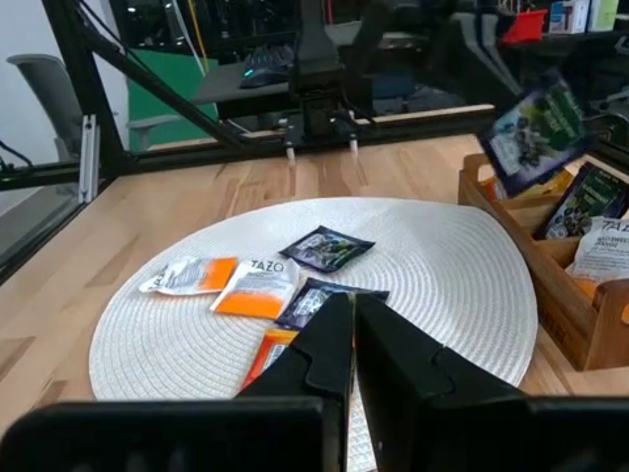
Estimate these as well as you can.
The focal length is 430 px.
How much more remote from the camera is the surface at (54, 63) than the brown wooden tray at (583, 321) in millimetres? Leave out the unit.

1589

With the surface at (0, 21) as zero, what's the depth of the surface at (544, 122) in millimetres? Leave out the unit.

-1951

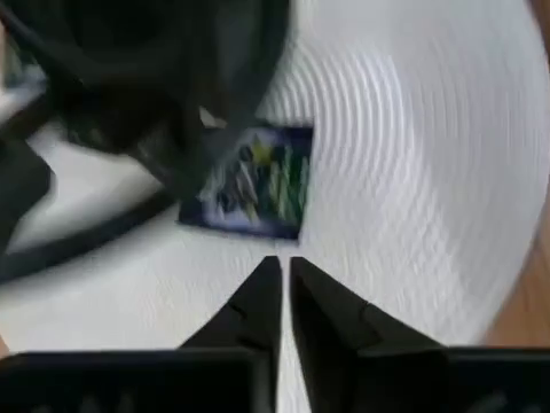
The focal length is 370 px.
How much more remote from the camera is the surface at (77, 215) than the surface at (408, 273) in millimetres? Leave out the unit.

54

